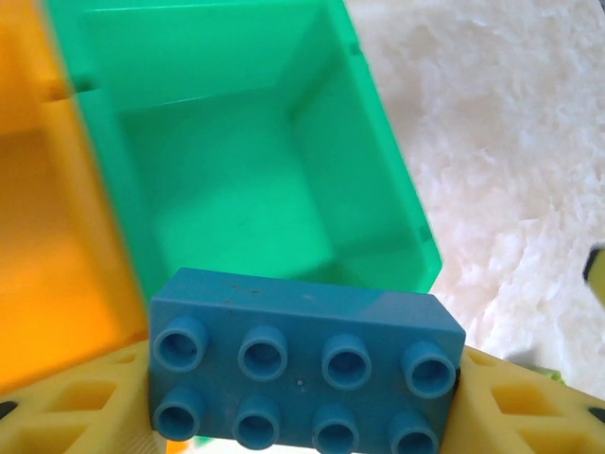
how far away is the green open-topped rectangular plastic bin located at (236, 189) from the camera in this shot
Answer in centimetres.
Depth: 21.8 centimetres.
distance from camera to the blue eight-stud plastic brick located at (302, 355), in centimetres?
Close to 7.5 centimetres.
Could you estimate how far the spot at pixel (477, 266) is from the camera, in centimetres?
I'd say 27.5 centimetres.
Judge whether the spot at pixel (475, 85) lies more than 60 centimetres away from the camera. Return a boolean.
False
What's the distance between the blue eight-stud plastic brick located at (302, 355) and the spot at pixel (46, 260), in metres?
It comes to 0.161 metres.
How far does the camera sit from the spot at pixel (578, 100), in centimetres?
The camera is 34.7 centimetres from the spot at pixel (578, 100).
